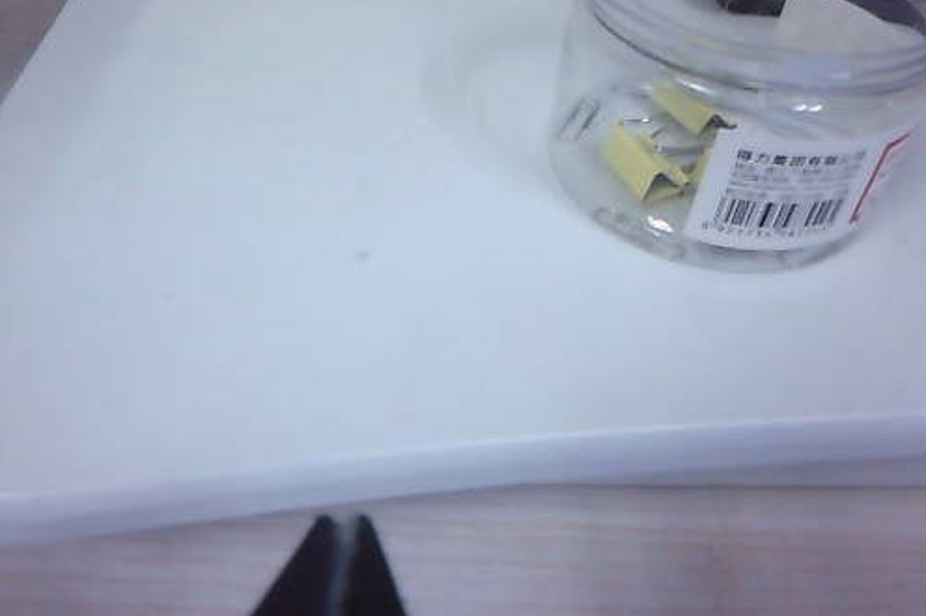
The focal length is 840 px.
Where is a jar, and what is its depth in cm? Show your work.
Location: (757, 49)
Opposite edges: (566, 40), (909, 130)
Size in pixels = sqrt((909 - 566)**2 + (130 - 40)**2) = 355 px
Actual size ~ 9.2 cm
Distance = focal length * actual size / size in pixels = 840 * 9.2 / 355 = 21.8 cm
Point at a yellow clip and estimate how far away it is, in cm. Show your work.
Location: (652, 176)
Opposite edges: (609, 136), (672, 195)
Size in pixels = sqrt((672 - 609)**2 + (195 - 136)**2) = 86 px
Actual size ~ 2.3 cm
Distance = focal length * actual size / size in pixels = 840 * 2.3 / 86 = 22.5 cm
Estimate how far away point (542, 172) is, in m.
0.27
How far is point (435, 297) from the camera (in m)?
0.23
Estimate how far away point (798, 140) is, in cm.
20.9
